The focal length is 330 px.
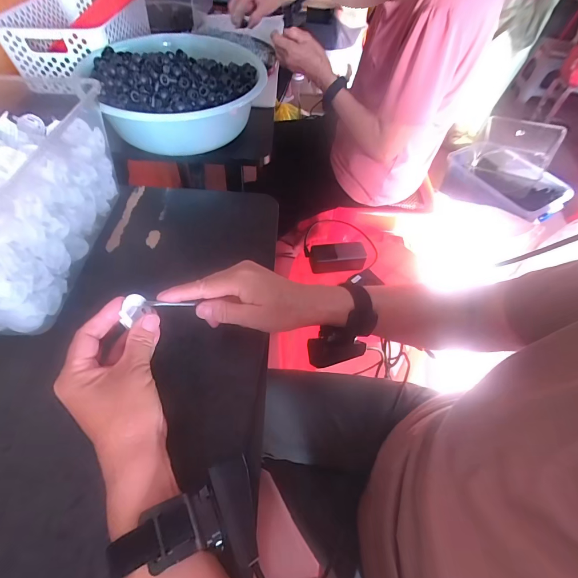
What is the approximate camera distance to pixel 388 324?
37.0 cm

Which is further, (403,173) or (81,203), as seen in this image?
(403,173)

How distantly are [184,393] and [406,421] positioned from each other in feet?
0.939

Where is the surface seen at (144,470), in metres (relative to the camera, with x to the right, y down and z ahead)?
(-0.100, 0.126, 0.229)

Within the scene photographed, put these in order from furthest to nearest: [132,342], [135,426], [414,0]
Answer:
[414,0] → [132,342] → [135,426]

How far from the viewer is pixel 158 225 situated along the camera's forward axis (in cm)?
46.9

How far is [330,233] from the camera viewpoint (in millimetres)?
1183

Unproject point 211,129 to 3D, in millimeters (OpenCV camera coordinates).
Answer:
(-122, -249, 515)

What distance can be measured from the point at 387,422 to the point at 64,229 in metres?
0.463

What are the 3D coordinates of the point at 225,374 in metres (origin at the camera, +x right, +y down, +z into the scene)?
(-0.065, 0.088, 0.341)

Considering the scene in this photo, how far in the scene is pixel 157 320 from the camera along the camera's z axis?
0.973 ft

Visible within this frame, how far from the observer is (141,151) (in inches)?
22.03

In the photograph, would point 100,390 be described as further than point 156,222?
No

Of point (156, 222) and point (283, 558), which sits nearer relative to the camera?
point (156, 222)

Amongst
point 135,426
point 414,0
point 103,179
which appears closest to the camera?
point 135,426

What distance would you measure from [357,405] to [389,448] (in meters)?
0.072

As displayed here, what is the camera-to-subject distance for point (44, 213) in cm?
33.1

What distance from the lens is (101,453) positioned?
0.766 ft

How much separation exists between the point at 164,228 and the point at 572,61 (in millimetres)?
2599

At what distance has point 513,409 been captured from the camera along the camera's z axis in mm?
262

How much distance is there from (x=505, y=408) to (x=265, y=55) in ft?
2.941

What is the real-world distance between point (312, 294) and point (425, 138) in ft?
2.065

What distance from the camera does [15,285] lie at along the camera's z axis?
0.300 m
